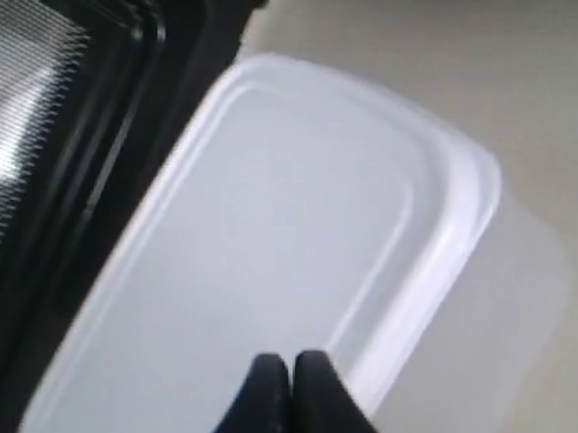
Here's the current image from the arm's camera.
[request] Depth-wise, the spot at [229, 105] or the spot at [8, 141]: which comes first?
A: the spot at [229, 105]
B: the spot at [8, 141]
[reply] A: the spot at [229, 105]
[request] Depth reading at the spot at [181, 250]?
A: 12.5 centimetres
B: 6.3 centimetres
C: 24.6 centimetres
[reply] C: 24.6 centimetres
[request] Roughly how far is the spot at [120, 104] from the spot at [8, 141] in the actual scene?
A: 2.2 centimetres
B: 7.8 centimetres
C: 5.1 centimetres
D: 3.4 centimetres
[reply] C: 5.1 centimetres
